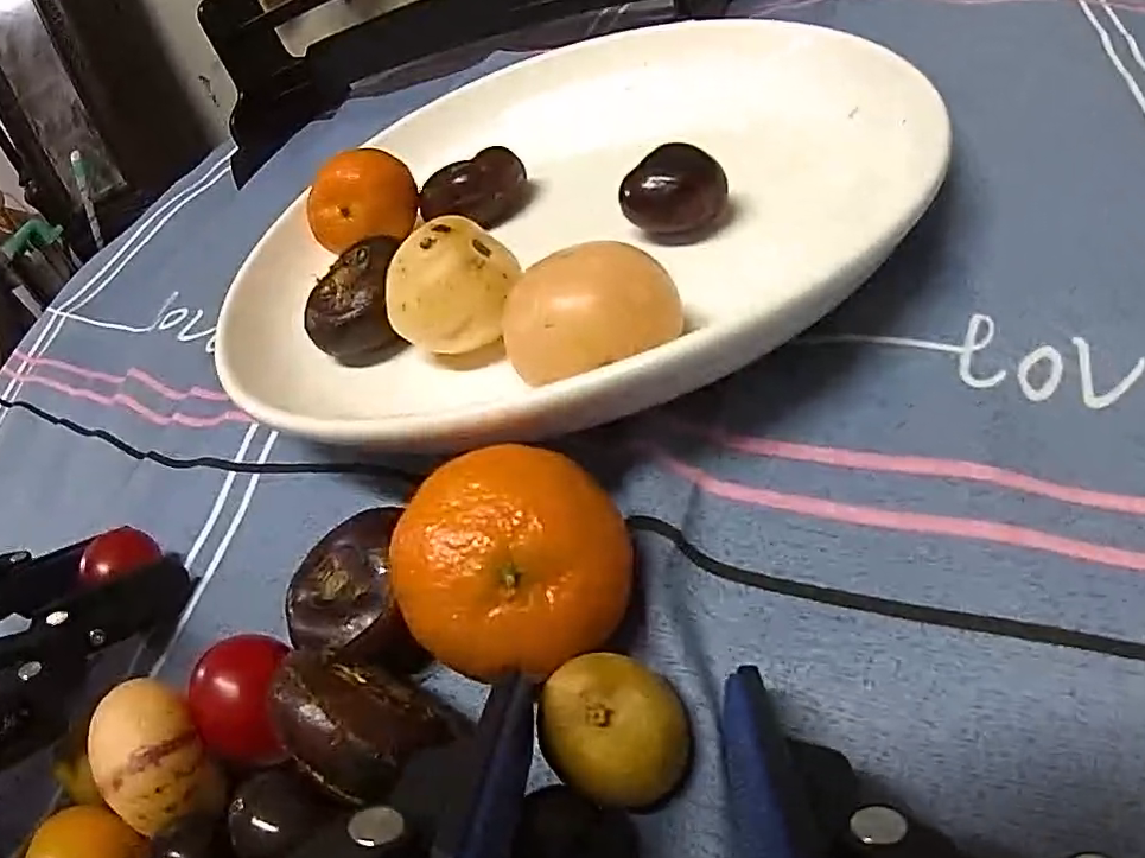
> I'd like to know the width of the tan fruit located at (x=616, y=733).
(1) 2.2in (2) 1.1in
2
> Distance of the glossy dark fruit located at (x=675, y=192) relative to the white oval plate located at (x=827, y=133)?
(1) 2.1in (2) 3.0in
2
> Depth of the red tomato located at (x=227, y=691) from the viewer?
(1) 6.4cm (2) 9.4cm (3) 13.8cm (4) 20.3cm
3
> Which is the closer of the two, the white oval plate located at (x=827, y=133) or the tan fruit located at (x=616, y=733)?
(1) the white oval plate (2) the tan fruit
2
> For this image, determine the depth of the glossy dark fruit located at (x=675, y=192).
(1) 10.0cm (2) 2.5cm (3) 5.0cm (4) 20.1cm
4
